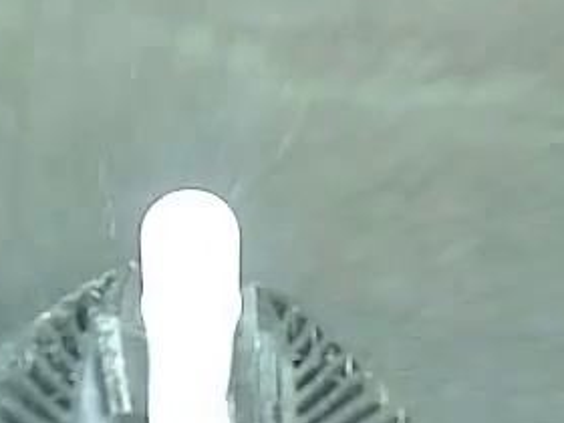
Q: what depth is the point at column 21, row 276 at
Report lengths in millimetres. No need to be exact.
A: 191 mm
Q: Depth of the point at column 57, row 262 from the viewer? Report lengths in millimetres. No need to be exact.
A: 191 mm
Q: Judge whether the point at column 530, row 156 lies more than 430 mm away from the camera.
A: No
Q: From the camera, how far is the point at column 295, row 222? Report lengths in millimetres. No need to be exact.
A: 194 mm
